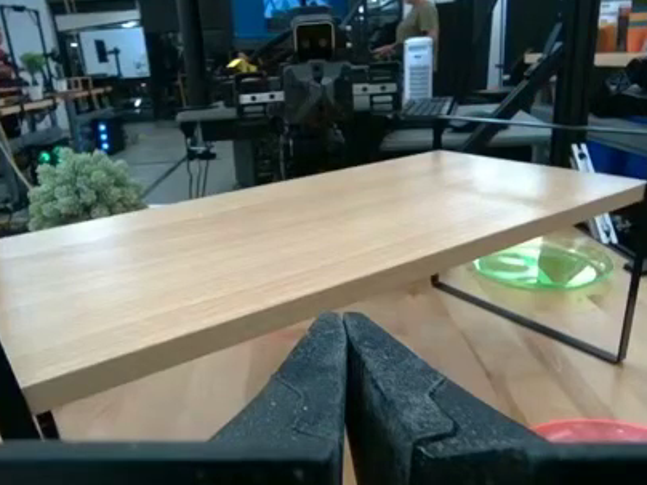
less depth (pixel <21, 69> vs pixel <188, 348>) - pixel <188, 348>
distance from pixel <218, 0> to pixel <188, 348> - 105.8 cm
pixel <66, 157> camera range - 66.6 cm
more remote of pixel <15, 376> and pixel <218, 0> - pixel <218, 0>
